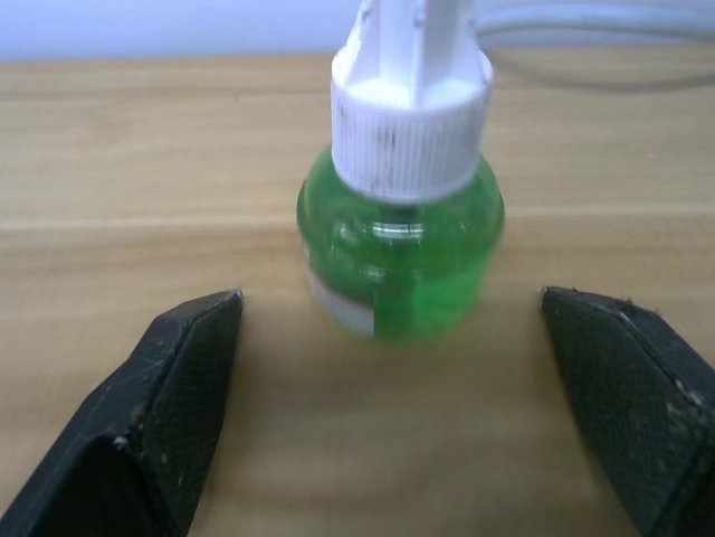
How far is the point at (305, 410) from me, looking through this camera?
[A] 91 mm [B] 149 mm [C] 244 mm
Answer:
A
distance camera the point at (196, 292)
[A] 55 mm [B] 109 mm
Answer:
B
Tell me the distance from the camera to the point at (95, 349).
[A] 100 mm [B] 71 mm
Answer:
A
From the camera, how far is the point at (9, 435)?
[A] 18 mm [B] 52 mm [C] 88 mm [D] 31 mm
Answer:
C
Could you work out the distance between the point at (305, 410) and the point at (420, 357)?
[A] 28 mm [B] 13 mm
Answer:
A
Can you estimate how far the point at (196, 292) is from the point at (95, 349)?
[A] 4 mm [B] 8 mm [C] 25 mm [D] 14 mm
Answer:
C
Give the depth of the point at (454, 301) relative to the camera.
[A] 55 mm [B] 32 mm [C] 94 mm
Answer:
C
